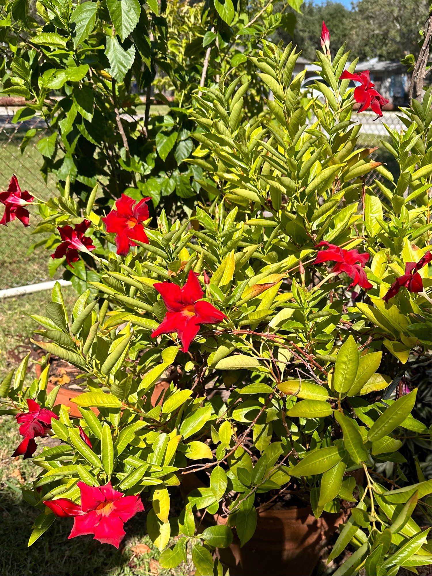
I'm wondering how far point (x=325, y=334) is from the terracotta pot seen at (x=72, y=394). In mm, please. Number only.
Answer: 687
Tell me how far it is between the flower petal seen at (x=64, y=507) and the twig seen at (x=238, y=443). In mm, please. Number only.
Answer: 235
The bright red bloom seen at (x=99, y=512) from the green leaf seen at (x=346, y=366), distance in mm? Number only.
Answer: 284
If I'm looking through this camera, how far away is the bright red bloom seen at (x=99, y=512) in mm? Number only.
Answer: 635
